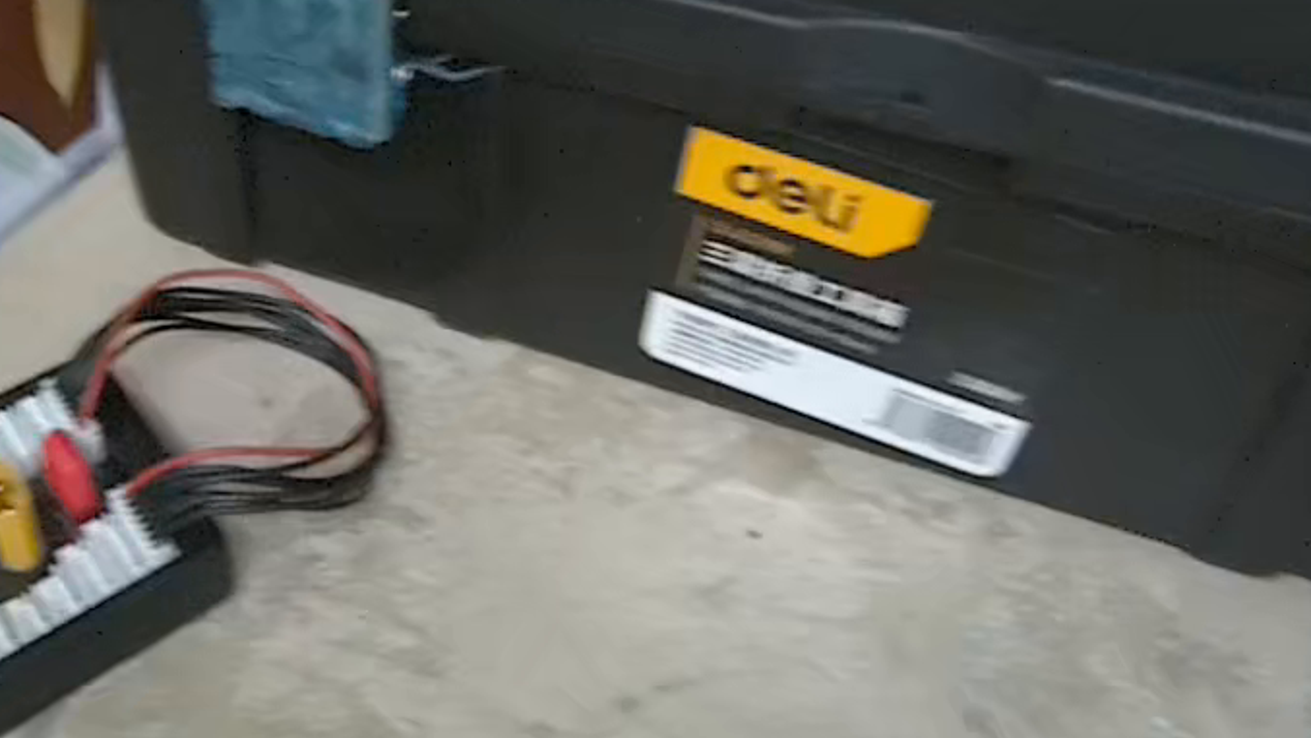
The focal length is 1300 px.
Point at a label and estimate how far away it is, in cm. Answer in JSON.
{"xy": [711, 345], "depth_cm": 30.5}
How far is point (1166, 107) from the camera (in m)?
0.224
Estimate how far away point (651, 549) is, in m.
0.293
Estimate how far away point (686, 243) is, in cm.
29.0
